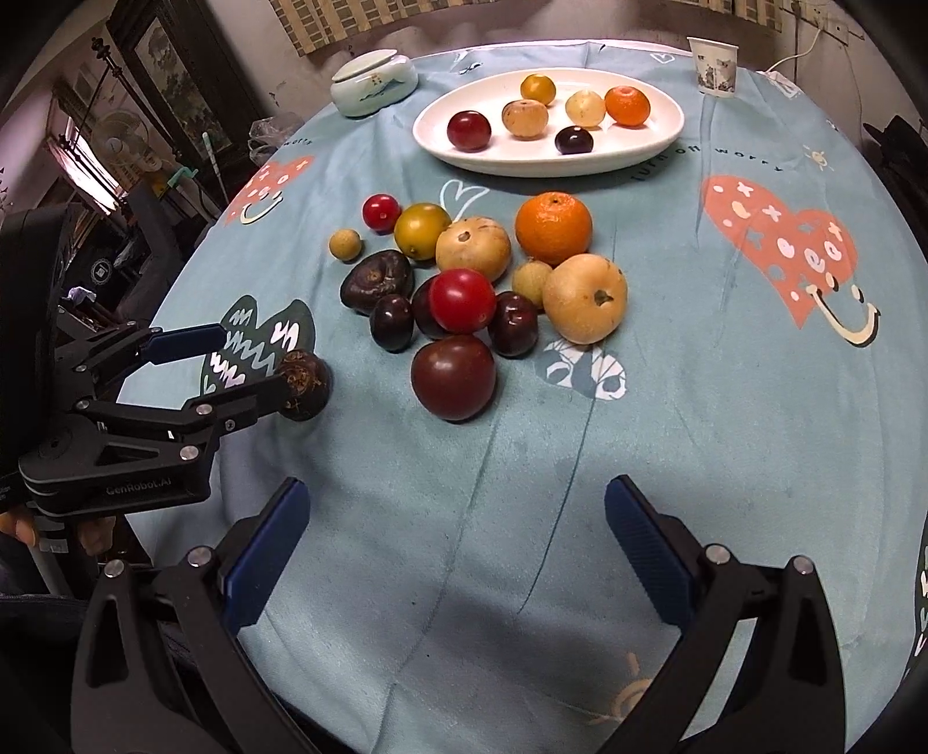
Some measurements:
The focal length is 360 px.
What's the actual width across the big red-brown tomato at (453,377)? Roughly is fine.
About 39 millimeters
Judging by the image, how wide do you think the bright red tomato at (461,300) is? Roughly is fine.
About 30 millimeters
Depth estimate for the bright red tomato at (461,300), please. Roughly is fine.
About 153 millimeters
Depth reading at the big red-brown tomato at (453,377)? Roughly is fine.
About 152 millimeters
